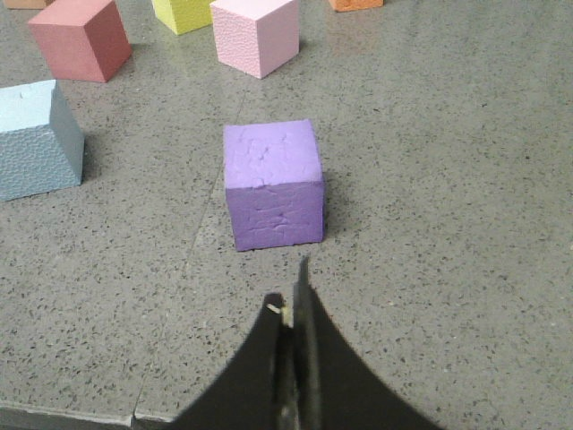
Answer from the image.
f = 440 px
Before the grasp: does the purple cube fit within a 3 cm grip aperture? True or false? false
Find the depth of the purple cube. 26.1 cm
